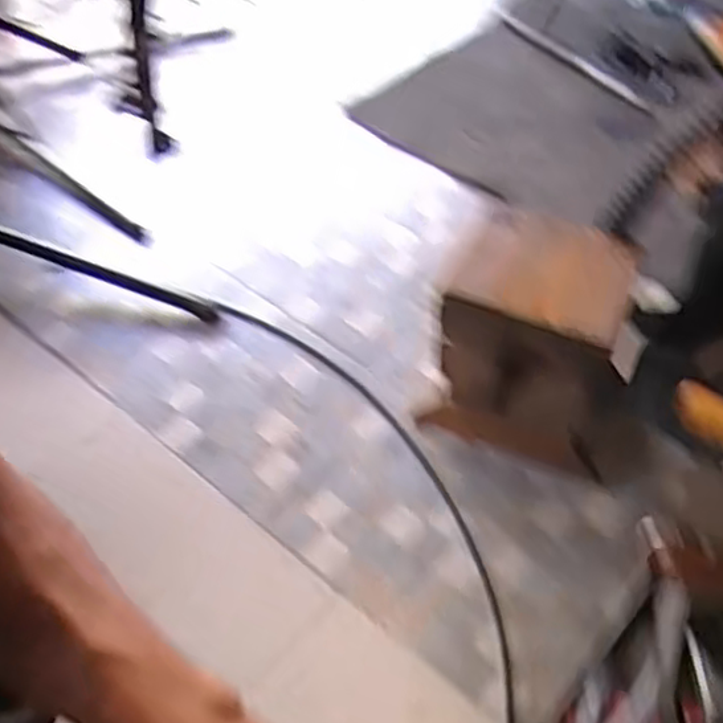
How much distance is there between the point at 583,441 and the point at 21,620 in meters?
1.304

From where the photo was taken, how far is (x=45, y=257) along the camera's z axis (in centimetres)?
187.6

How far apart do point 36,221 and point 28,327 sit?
382 mm

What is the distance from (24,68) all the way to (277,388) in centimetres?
136.1

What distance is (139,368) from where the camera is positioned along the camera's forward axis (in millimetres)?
1811

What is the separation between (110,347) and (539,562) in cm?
100.4

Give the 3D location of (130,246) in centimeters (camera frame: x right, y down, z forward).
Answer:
(-54.4, -27.5, 208.9)

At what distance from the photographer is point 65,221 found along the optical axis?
214.6 cm

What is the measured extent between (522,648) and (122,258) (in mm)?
1328

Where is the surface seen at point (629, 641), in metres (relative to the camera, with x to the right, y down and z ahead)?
(0.170, 0.177, 0.517)

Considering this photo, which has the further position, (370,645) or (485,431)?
(485,431)

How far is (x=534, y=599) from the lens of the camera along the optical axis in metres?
1.463

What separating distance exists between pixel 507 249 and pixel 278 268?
0.669m

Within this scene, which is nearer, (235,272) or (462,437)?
(462,437)

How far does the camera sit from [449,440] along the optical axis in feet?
5.353

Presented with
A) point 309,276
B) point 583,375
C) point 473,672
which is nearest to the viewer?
point 473,672

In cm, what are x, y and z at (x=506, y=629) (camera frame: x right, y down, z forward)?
(25.1, 45.9, 142.6)

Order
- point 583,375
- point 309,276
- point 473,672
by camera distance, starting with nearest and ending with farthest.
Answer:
point 473,672 < point 583,375 < point 309,276

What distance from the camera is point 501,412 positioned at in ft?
5.321

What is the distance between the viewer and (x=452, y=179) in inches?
84.62

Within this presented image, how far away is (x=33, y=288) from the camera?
76.71 inches

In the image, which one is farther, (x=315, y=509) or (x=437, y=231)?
(x=437, y=231)

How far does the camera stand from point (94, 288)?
191.5 cm
